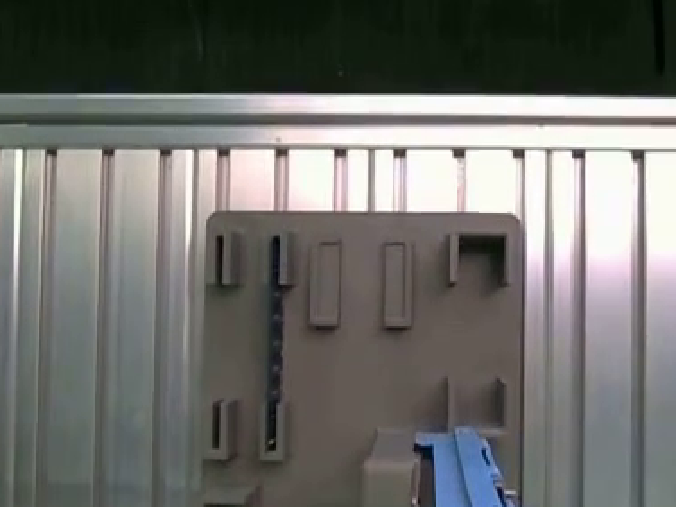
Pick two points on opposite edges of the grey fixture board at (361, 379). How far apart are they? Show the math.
Physical size ≈ 20.6 cm
Edge pixels: (203, 379), (520, 379)
Size in pixels = 520 - 203 = 317 px
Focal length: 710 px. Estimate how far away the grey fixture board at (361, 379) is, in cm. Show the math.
Depth = focal length × physical size / size in pixels = 710 × 20.6 / 317 = 46.1 cm
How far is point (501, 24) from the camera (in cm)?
125.8
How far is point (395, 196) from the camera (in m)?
0.471
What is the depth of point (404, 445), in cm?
39.7
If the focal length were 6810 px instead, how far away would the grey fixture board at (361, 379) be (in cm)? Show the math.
Depth = focal length × physical size / size in pixels = 6810 × 20.6 / 317 = 442.5 cm
